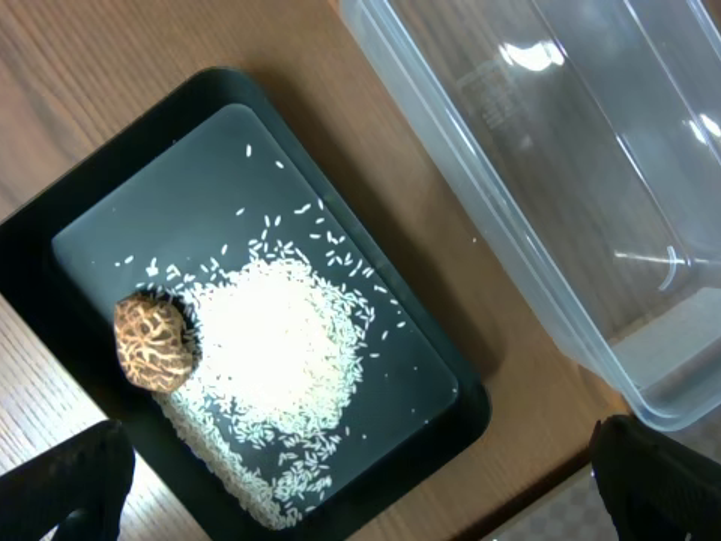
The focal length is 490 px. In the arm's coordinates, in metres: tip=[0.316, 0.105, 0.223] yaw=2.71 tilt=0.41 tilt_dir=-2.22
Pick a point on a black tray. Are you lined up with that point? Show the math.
Black tray: at (30, 257)
Spot straight below the gripper: (329, 302)
Offset right in the image ≈ -0.190 m
Offset up in the image ≈ 0.028 m
Image right, in the arm's axes = (cos(yaw), sin(yaw)) = (cos(2.71), sin(2.71)) = (-0.908, 0.418)
Image up, in the arm's axes = (-sin(yaw), cos(yaw)) = (-0.418, -0.908)
Move = offset right × image right + offset up × image up = -0.190 × (-0.908, 0.418) + 0.028 × (-0.418, -0.908) = (0.161, -0.105) m
Target = tip + move = (0.316, 0.105) + (0.161, -0.105) = (0.477, 0.000) m
Distance to move = √(0.161² + (-0.105)²) = 0.192 m
Lined up (within 0.02 m)? 0.192 ≥ 0.02, so no
